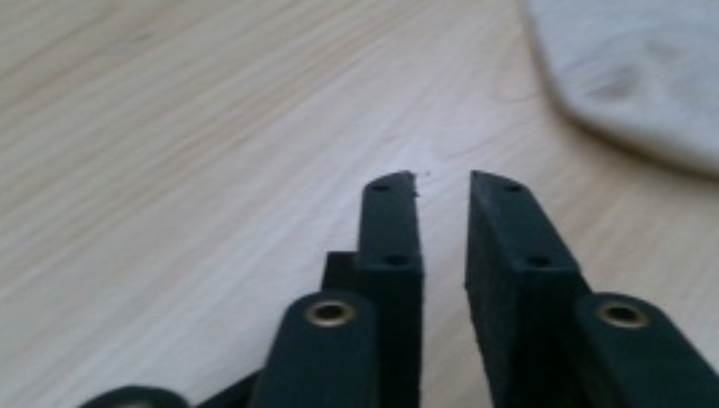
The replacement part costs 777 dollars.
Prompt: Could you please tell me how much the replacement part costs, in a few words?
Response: 777 dollars

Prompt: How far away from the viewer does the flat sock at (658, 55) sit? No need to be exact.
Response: 19 cm

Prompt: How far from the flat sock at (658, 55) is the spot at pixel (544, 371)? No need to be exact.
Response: 15 cm

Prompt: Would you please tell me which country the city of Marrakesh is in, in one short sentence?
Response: Marrakesh is in Morocco.

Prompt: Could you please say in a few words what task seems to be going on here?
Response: Possibly picking up a fabric item

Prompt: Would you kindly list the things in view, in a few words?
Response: Black gripper, pale fabric item, wooden surface

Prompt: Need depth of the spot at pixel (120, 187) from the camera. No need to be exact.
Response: 17 cm

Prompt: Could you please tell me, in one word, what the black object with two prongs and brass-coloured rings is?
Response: Gripper

